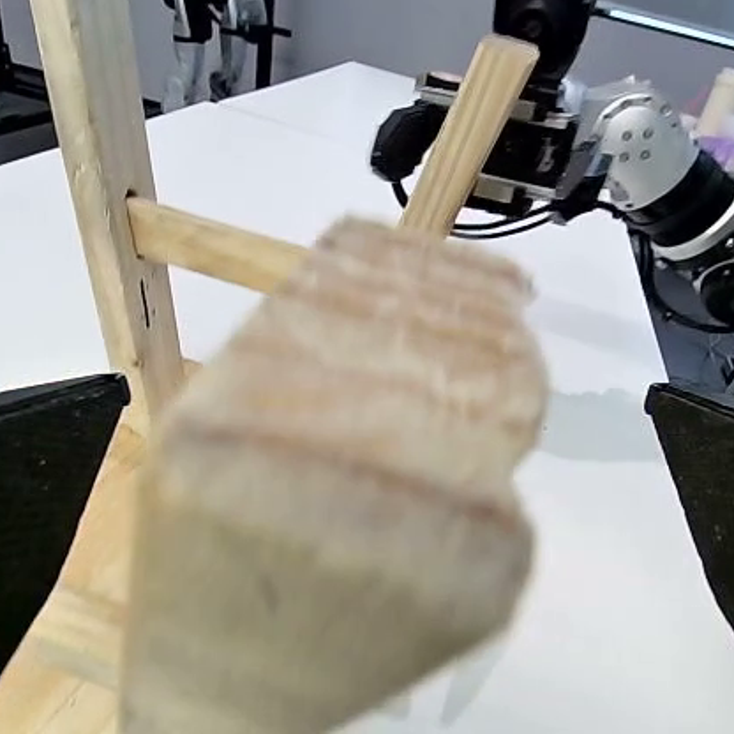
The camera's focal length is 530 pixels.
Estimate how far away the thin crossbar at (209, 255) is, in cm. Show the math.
Physical span ≈ 2.3 cm
Endpoints: (204, 275), (220, 222)
Apparent span = √((220 - 204)² + (275 - 222)²) = 55 px
Depth = focal length × physical span / apparent span = 530 × 2.3 / 55 = 22.2 cm
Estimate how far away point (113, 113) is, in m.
0.214
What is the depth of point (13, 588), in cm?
7.1
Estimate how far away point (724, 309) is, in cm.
39.3
